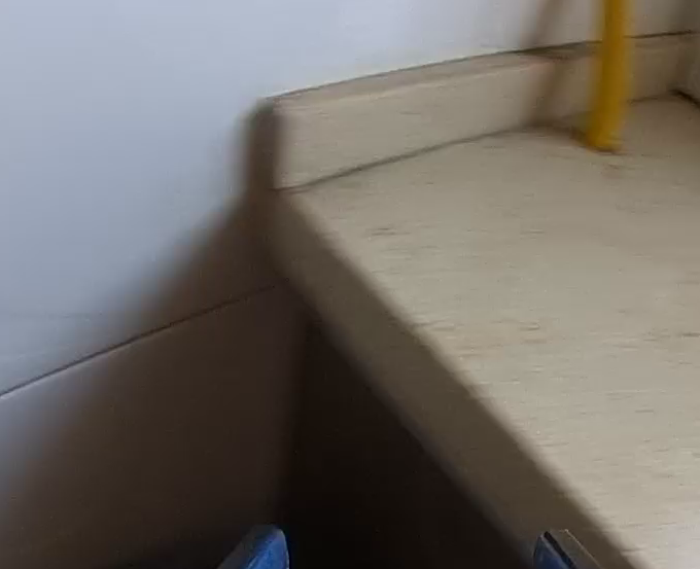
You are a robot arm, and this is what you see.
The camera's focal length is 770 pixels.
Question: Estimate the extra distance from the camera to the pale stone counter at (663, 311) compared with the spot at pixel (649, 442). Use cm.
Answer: 5.6 centimetres

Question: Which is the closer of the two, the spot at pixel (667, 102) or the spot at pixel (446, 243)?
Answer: the spot at pixel (446, 243)

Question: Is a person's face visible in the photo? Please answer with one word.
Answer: No

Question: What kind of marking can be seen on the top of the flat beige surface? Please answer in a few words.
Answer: Fine, darker brownish streaks

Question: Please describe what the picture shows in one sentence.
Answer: The picture shows the corner of a beige countertop with a raised back edge against a pale wall, with a yellow upright object standing on it, a dark shadowed area below, and two blue gripper tips at the bottom edge.

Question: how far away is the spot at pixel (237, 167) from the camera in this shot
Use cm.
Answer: 33.7 centimetres

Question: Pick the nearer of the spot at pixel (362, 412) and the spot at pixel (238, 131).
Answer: the spot at pixel (238, 131)

